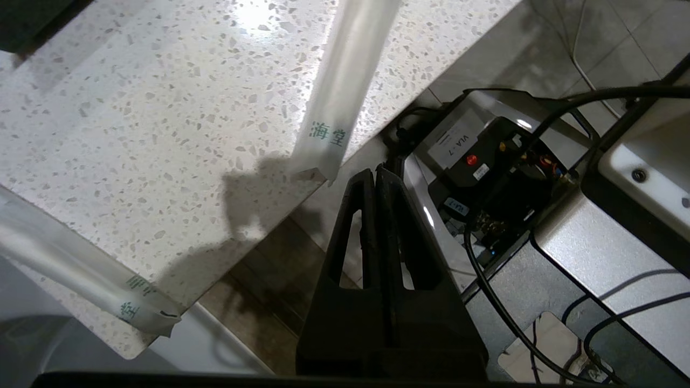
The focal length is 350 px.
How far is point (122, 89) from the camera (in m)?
0.204
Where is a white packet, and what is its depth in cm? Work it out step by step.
Pixel: (365, 16)
Opposite edges: (318, 76), (365, 93)
Span in pixels = √((365 − 318)² + (93 − 76)²) = 50 px
Physical span ≈ 3.0 cm
Depth = focal length × physical span / span in pixels = 350 × 3.0 / 50 = 21.0 cm
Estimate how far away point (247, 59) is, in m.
0.208
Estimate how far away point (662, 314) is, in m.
0.237
